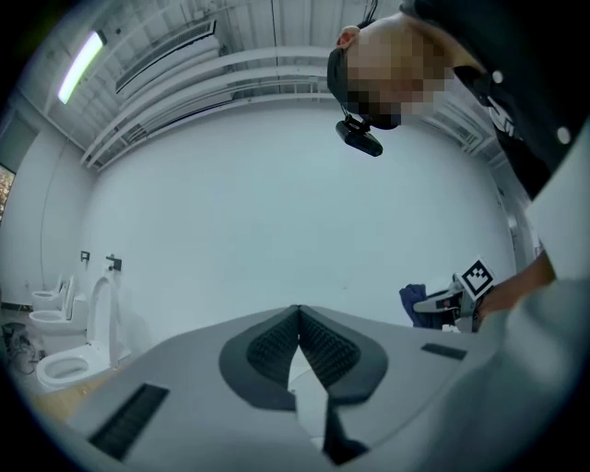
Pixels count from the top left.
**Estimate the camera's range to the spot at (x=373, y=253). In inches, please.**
25.8 in

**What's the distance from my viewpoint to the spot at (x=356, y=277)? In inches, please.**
24.7 in

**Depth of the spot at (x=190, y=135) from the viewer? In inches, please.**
36.6 in

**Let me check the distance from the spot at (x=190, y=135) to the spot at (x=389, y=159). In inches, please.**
67.1 in

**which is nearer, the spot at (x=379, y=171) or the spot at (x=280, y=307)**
The spot at (x=280, y=307)

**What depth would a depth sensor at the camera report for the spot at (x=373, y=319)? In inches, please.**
22.4 in

